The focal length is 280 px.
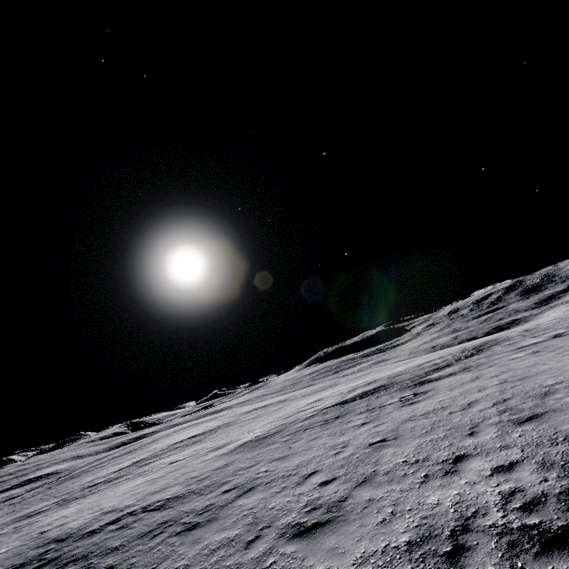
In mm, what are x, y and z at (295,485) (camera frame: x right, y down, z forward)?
(314, 5690, 8039)

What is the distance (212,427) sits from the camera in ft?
113

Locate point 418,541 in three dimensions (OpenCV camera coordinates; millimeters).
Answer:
(2047, 3937, 4352)

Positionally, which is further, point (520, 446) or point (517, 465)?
point (520, 446)

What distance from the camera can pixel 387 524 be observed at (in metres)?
4.98

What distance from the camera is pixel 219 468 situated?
516 inches

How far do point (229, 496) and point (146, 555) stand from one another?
2.55 meters

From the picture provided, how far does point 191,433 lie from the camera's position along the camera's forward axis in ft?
118

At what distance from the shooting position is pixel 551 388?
27.3ft

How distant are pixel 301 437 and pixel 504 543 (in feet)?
34.2

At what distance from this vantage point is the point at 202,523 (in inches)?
310

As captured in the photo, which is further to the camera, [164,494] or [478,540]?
[164,494]

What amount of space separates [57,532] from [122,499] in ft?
8.43

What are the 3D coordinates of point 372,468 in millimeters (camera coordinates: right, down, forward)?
(2257, 4754, 7332)

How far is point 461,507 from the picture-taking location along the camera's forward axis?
4.73 metres

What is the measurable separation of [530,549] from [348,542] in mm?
2639

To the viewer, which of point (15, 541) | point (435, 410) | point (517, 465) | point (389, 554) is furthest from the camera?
point (15, 541)

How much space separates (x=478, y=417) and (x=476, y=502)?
4.12 meters

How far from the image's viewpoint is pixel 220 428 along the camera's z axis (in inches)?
1160

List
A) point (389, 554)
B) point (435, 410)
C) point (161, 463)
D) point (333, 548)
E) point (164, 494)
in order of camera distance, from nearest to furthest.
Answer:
1. point (389, 554)
2. point (333, 548)
3. point (435, 410)
4. point (164, 494)
5. point (161, 463)

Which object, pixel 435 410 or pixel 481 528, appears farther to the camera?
pixel 435 410

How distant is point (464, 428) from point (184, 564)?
24.6ft

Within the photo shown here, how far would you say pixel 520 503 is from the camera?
4344 mm
